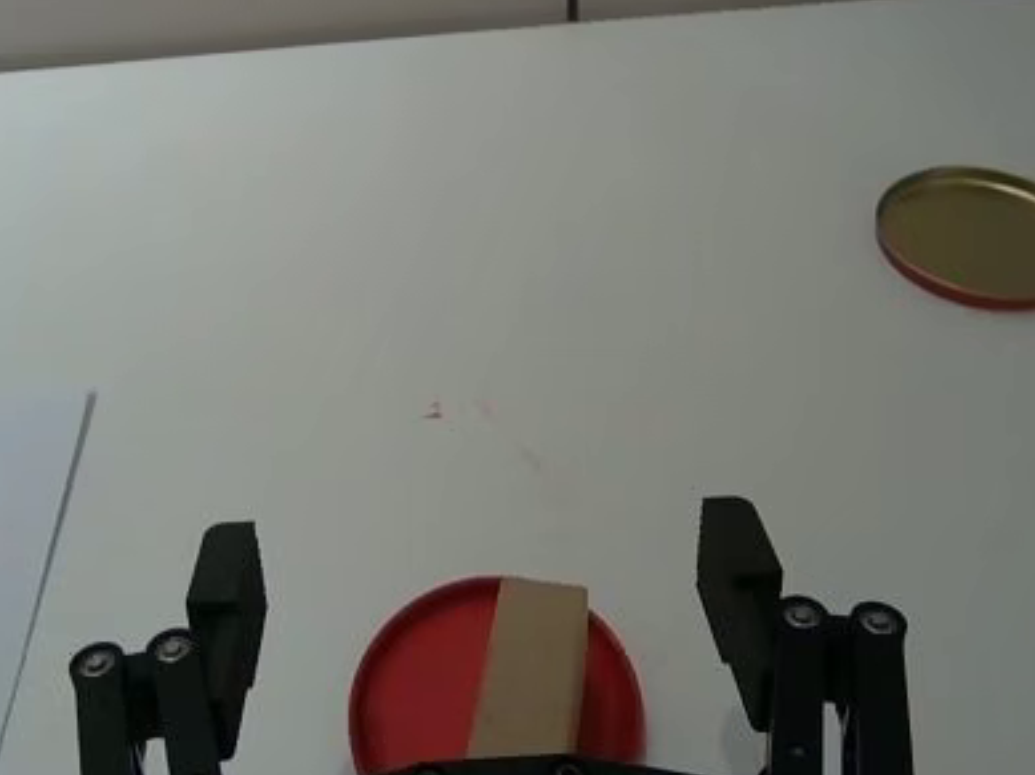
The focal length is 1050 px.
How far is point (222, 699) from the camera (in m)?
0.14
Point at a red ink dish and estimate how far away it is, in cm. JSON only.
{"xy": [405, 696], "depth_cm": 23.7}
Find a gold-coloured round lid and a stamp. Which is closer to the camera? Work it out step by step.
Gold-coloured round lid: pixel (985, 235), depth ≈ 33.3 cm
Stamp: pixel (533, 667), depth ≈ 19.7 cm
Compare the depths: 19.7 < 33.3
Answer: stamp
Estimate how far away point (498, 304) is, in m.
0.33
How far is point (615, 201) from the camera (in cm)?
36.2
